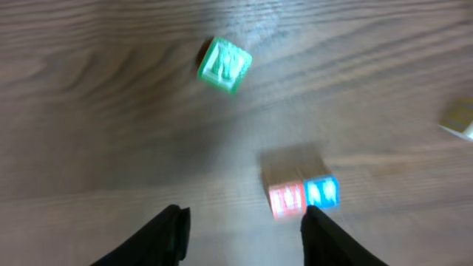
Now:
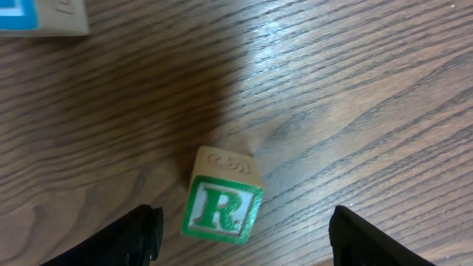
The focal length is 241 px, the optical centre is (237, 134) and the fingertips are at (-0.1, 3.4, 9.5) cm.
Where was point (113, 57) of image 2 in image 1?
out of view
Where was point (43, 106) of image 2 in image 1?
out of view
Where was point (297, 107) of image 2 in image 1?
[281, 26]
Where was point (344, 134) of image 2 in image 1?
[305, 53]
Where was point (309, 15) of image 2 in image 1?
out of view
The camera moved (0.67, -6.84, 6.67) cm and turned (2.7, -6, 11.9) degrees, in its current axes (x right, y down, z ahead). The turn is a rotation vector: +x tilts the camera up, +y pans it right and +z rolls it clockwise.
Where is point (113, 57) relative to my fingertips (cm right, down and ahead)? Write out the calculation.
In image 1: out of view, so can't triangulate
Depth by eye ≈ 10.4 cm
Right of the camera = (x − centre x) × depth / focal length = (113 − 237) × 10.4 / 241 = -5.4 cm
Down from the camera = (y − centre y) × depth / focal length = (57 − 134) × 10.4 / 241 = -3.3 cm
Offset = (right, down, depth) − fingertips = (-5.4, -3.3, 10.4) − (-0.1, 3.4, 9.5) = (-5.3, -6.7, 0.9) cm
If I closed now, would that point be between the fingertips? no
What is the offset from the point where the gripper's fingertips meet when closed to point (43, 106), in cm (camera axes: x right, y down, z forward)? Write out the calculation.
In image 1: out of view, so can't triangulate
Depth by eye ≈ 10.8 cm
Right of the camera = (x − centre x) × depth / focal length = (43 − 237) × 10.8 / 241 = -8.7 cm
Down from the camera = (y − centre y) × depth / focal length = (106 − 134) × 10.8 / 241 = -1.3 cm
Offset = (right, down, depth) − fingertips = (-8.7, -1.3, 10.8) − (-0.1, 3.4, 9.5) = (-8.6, -4.7, 1.3) cm
If I closed now, would that point be between the fingertips? no
